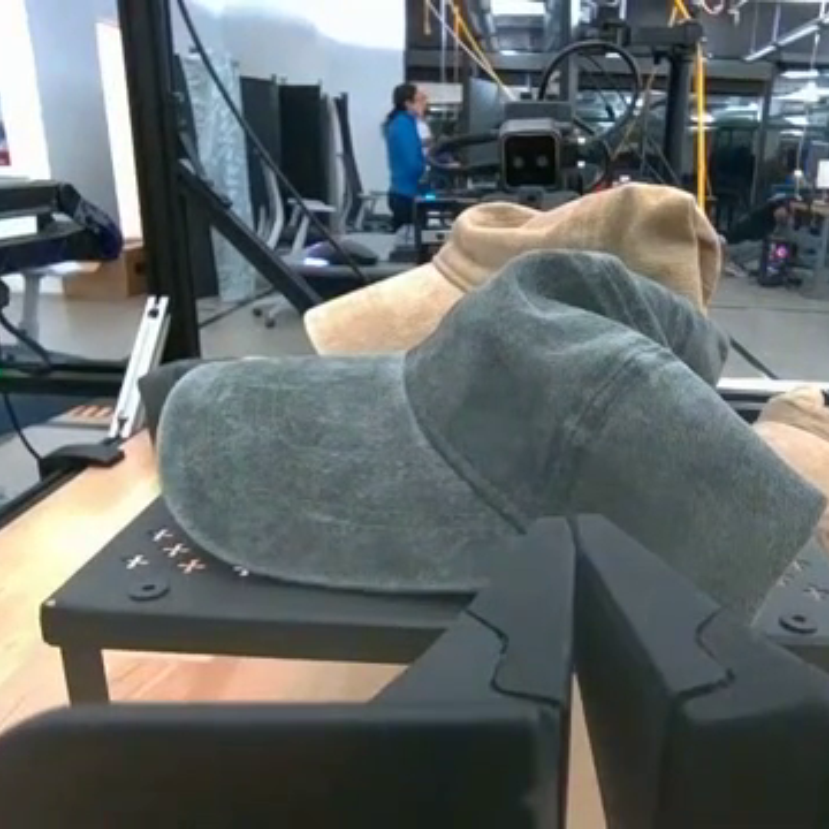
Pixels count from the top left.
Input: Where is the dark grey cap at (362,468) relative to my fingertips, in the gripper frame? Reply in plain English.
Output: It's 51 mm left, 32 mm down and 98 mm forward.
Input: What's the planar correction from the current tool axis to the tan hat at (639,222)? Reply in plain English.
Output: Slide 45 mm right and 24 mm up.
